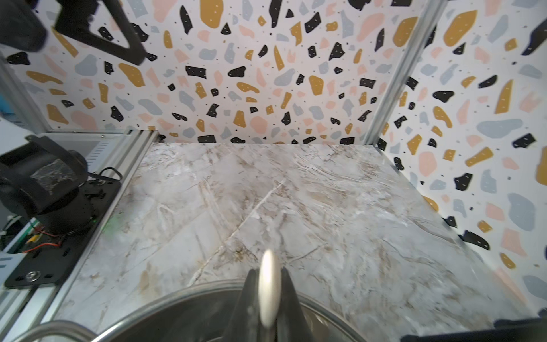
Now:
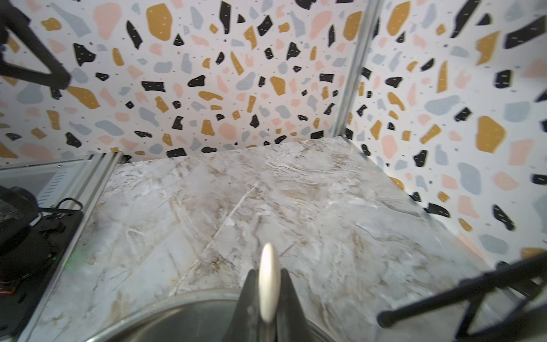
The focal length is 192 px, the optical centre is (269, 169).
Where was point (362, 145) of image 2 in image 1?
[395, 158]
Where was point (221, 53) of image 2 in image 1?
[265, 46]
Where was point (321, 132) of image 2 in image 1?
[352, 139]
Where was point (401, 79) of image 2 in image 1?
[452, 93]
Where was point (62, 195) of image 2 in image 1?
[104, 163]
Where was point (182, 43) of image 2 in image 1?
[229, 32]
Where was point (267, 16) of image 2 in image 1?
[317, 13]
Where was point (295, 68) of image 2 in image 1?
[336, 70]
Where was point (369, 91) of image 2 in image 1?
[412, 103]
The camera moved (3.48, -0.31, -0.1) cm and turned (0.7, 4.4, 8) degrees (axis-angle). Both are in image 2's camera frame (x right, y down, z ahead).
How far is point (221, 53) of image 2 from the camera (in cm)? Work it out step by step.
Match in image 1: (265, 46)
Lens distortion: small, but non-square pixels can throw off triangulation
Estimated depth ≈ 49.7 cm
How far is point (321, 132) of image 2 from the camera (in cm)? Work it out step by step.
Match in image 1: (352, 139)
Lens distortion: small
Without the rotation = (352, 139) rotated by (-0.7, -4.4, -8) degrees = (330, 132)
Disparity in x = 330 - 321 = 9 px, too small to triangulate
Estimated depth ≈ 72.1 cm
